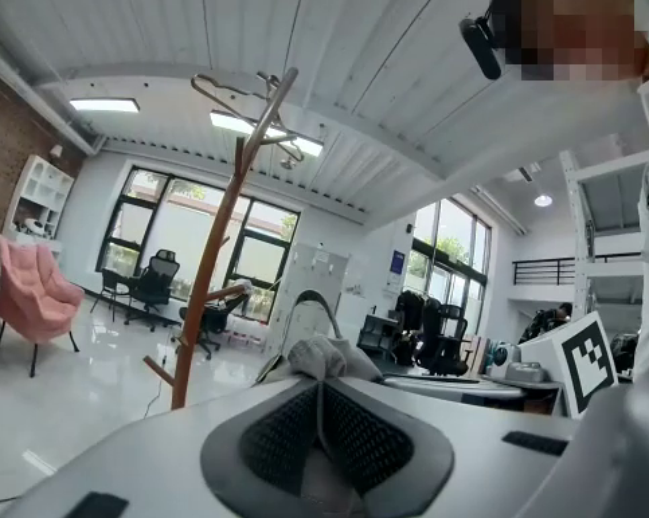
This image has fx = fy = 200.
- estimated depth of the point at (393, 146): 1.9 meters
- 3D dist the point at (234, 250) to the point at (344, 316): 2.3 meters
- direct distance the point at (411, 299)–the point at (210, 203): 4.3 meters
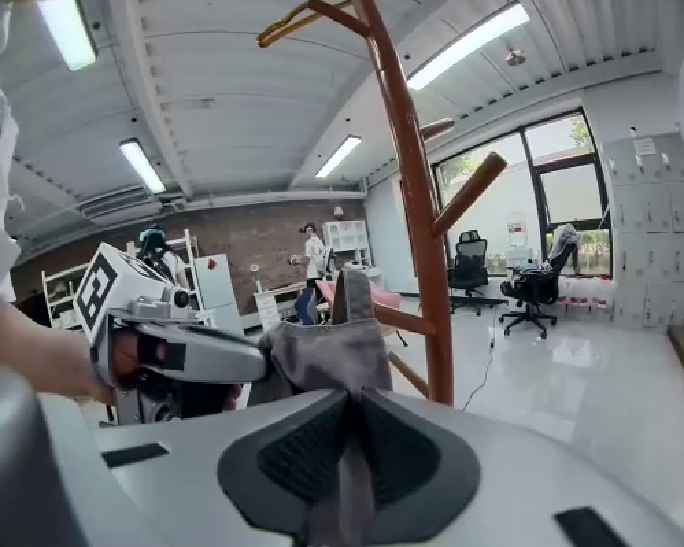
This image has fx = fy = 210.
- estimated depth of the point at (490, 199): 2.8 meters
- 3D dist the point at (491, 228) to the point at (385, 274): 2.6 meters
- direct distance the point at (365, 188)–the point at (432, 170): 1.7 meters
